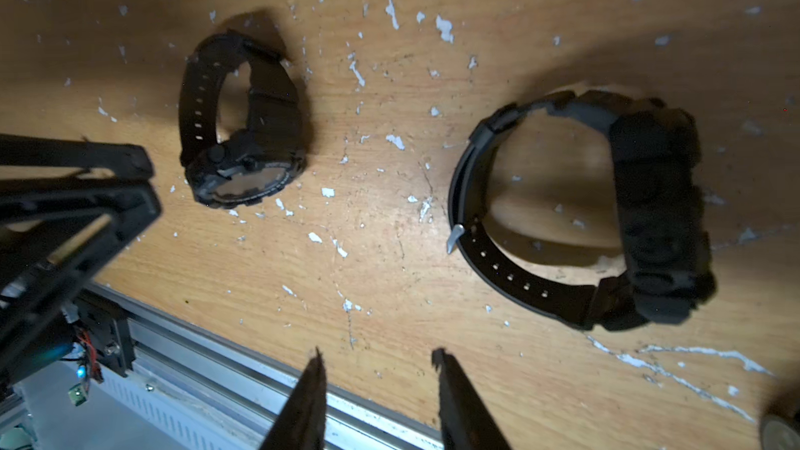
<question>Left or right: where is the black watch at column 666, row 280 relative to the jaws?</question>
<answer>Right.</answer>
